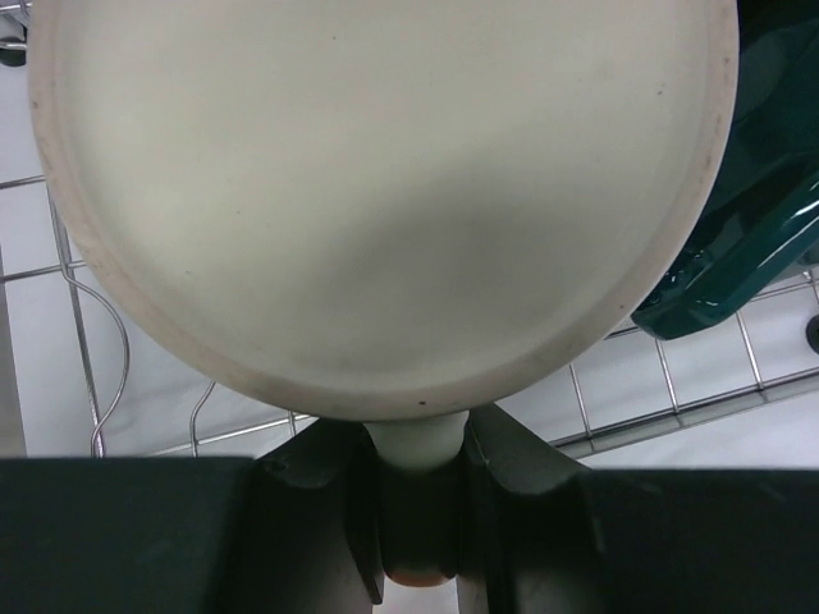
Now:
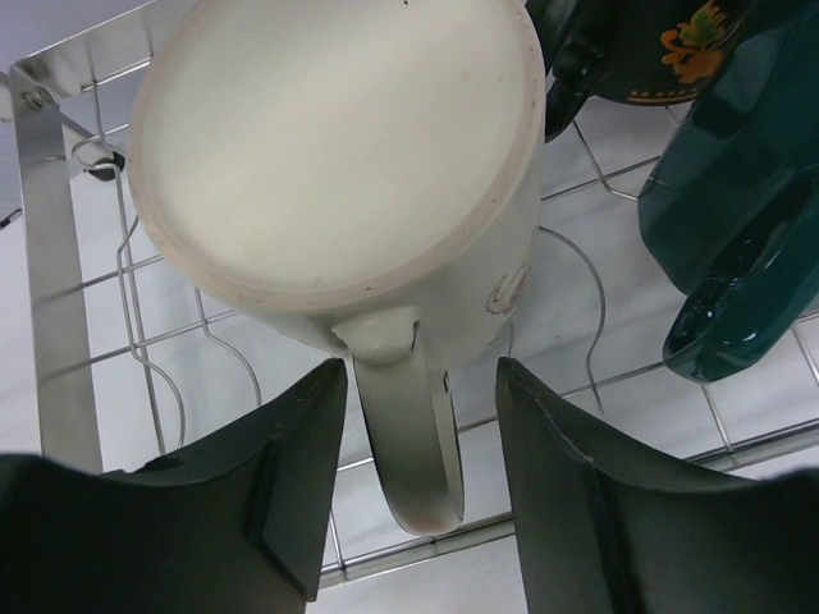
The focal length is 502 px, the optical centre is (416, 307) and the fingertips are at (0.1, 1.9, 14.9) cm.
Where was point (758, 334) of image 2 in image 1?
[720, 302]
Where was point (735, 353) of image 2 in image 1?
[704, 312]
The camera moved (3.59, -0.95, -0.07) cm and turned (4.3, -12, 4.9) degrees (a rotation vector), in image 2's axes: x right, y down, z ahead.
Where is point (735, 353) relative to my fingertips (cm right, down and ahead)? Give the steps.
In image 1: (704, 312)
Lens distortion: small
With the camera's turn undone = (704, 312) rotated by (-4.3, 12, -4.9) degrees = (867, 320)
Parallax in x = 867 − 735 = 132 px
Pixels from centre = 867 − 416 = 451 px
Depth = (focal length × move right − pixels from centre × move ahead) / parallax = (502 × 3.59 − 451 × (-0.07)) / 132 = (1802.18 − (-31.57)) / 132 = 1833.75 / 132 = 13.9 cm
Right of the camera ≈ 9.0 cm
Down from the camera ≈ 1.3 cm
From the fingertips = (right, down, depth) − fingertips = (9.0, 1.3, 13.9) − (0.1, 1.9, 14.9) = (8.9, -0.6, -1.0) cm
Would the fingertips close on that exact spot? no
